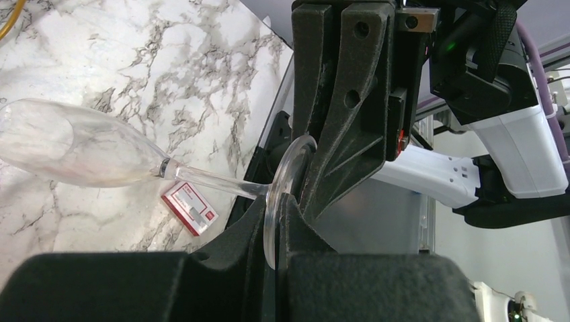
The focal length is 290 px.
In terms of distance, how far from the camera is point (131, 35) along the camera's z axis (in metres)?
0.385

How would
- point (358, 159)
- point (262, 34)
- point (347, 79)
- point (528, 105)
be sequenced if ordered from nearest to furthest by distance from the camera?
point (347, 79)
point (358, 159)
point (528, 105)
point (262, 34)

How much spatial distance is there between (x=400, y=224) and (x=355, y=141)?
59.8 centimetres

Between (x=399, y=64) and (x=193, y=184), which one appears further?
(x=193, y=184)

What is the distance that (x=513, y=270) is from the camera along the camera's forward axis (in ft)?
5.946

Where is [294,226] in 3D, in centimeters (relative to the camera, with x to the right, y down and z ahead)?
(0.2, 2.1, 9.9)

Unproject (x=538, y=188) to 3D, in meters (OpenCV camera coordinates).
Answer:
(0.296, 0.029, 0.340)

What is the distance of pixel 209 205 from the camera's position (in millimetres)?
384

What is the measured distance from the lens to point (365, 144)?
0.178 m

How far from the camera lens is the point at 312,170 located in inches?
6.33

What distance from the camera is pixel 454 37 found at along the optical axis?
0.203 m

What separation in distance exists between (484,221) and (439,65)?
0.956 ft

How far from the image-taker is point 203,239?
0.382 m

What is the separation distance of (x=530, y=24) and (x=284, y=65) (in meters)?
0.430

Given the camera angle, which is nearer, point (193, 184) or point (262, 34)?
point (193, 184)

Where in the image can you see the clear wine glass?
(80, 151)

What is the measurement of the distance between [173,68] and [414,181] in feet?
1.220

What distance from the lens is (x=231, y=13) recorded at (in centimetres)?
51.2
